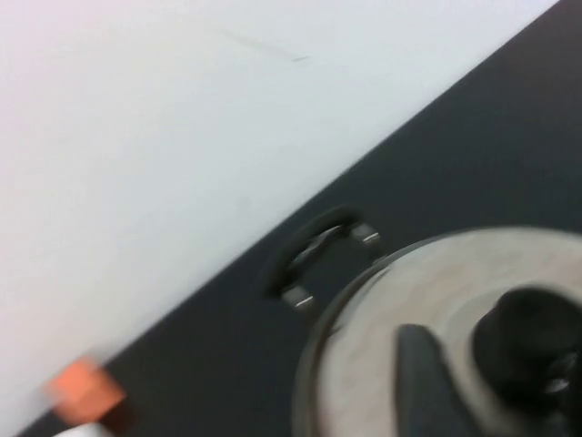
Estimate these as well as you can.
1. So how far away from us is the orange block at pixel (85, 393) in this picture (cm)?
48.7 cm
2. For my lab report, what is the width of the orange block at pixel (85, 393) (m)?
0.056 m
